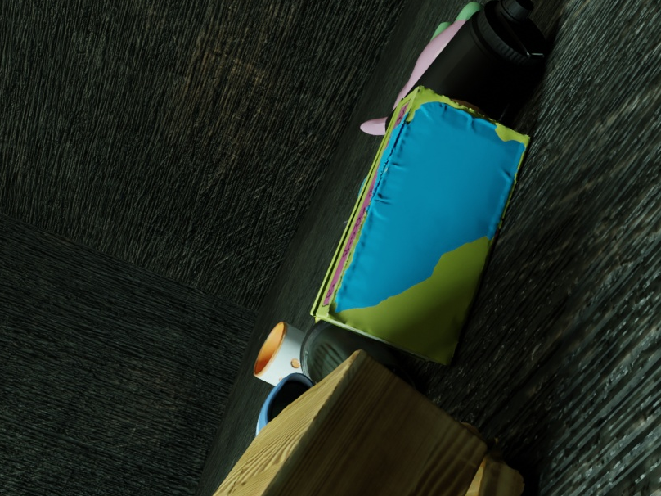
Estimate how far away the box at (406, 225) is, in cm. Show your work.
Opposite edges: (466, 105), (380, 341)
Real size ≈ 22.4 cm
Size in pixels = sqrt((466 - 380)^2 + (341 - 105)^2) = 251 px
Focal length ≈ 750 px
Distance = focal length * real size / size in pixels = 750 * 22.4 / 251 = 66.9 cm
